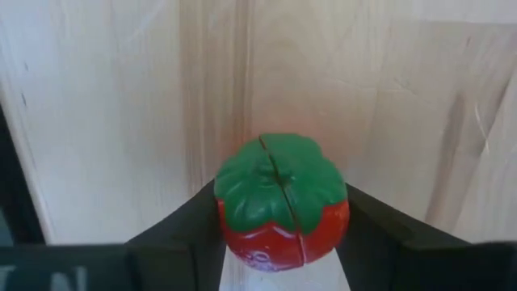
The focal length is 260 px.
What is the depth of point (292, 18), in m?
0.091
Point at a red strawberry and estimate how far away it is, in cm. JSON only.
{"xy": [281, 205], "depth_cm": 6.9}
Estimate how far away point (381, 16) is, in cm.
9.1
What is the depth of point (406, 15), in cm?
9.1
